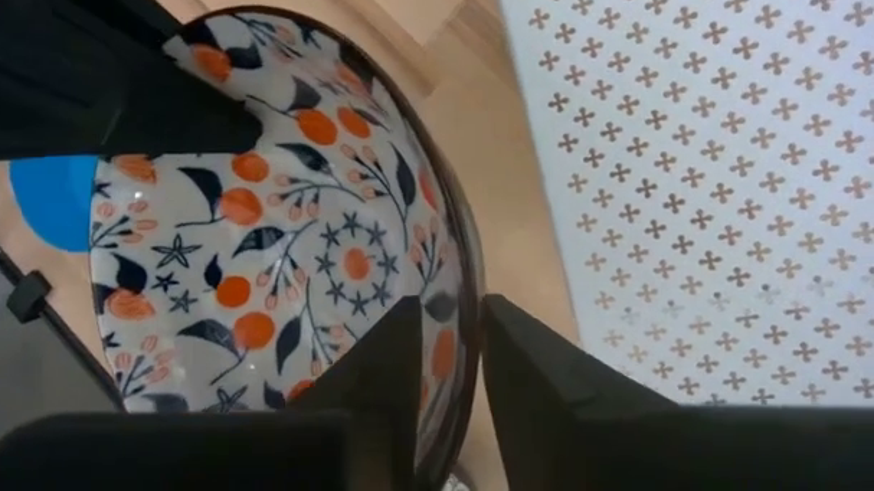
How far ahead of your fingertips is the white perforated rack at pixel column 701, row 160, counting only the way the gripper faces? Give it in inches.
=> 2.8 in
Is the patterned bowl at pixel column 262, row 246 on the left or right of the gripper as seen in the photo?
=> left
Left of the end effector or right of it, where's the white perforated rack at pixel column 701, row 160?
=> right
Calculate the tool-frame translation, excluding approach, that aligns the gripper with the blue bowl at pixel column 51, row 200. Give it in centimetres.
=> left: 32.4 cm; down: 5.8 cm
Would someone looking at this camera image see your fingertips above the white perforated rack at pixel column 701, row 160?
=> no
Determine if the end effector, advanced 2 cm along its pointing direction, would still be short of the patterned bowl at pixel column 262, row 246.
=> yes
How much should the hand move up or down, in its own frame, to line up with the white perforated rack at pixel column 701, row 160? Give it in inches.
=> up: 0.9 in
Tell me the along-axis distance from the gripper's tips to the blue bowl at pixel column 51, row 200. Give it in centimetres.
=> 29.1 cm
